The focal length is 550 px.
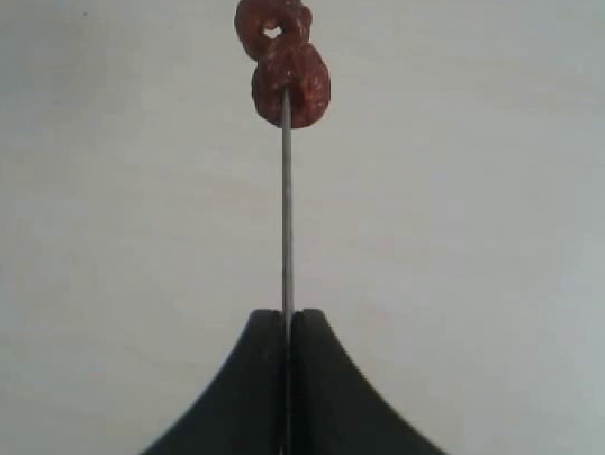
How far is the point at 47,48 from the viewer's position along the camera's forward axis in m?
0.26

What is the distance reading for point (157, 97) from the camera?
265 mm

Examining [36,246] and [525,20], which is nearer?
[36,246]

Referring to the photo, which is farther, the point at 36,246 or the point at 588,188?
the point at 588,188

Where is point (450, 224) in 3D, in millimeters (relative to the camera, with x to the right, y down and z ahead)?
(72, -2, 273)

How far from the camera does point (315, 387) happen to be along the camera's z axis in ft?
0.28

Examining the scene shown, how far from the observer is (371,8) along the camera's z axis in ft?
0.91

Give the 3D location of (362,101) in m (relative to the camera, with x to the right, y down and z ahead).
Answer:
(0.030, -0.062, 0.273)

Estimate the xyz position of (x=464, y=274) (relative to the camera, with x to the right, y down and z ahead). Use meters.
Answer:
(0.078, 0.022, 0.272)

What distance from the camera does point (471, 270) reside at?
27.2cm

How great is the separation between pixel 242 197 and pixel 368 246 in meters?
0.07

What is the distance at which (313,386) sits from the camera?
8.7 centimetres

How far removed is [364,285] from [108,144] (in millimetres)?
140

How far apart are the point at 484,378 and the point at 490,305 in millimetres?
34

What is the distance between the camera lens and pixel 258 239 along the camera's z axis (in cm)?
26.4

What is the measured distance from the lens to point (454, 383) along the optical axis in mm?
268

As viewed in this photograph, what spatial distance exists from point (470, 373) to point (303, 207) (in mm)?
110

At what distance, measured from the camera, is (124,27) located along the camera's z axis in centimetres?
26.6

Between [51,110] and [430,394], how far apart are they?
0.22 m
